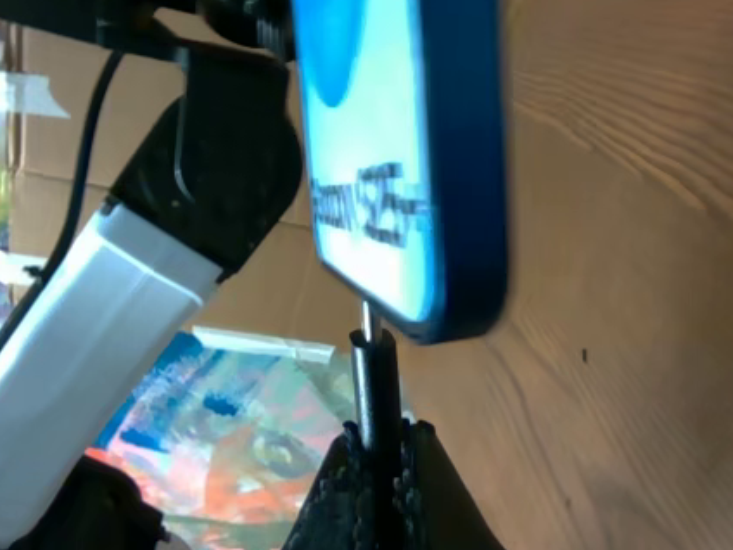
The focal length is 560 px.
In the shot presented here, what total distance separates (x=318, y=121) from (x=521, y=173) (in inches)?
22.68

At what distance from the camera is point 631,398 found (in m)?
0.41

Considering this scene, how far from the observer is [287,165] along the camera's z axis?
21.1cm

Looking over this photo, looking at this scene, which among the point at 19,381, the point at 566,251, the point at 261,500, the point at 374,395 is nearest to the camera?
the point at 374,395

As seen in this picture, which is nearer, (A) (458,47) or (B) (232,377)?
(A) (458,47)

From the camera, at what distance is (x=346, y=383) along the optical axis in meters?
1.02

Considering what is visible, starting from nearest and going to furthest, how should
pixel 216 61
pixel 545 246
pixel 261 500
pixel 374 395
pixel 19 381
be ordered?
pixel 374 395 < pixel 216 61 < pixel 19 381 < pixel 545 246 < pixel 261 500

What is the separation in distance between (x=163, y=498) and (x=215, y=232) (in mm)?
1062

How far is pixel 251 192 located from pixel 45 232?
755mm

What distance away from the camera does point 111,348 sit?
0.23 metres

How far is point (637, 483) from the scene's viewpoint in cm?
39.3

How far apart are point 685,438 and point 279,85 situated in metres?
0.33

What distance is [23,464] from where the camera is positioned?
243mm

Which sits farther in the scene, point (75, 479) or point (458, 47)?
point (75, 479)

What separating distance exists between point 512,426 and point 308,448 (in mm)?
611

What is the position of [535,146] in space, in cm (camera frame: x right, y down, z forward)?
(18.6, -14.2, 61.3)

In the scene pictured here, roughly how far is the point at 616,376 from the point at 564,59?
1.113ft

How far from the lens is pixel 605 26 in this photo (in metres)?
0.52

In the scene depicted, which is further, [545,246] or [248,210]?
[545,246]

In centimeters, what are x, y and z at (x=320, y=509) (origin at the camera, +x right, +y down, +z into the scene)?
(-0.5, 2.8, 6.8)

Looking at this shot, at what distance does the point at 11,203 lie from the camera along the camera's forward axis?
80.8cm

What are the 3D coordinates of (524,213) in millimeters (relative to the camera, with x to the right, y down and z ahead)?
(174, -67, 613)

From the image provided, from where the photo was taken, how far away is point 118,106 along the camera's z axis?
726 millimetres
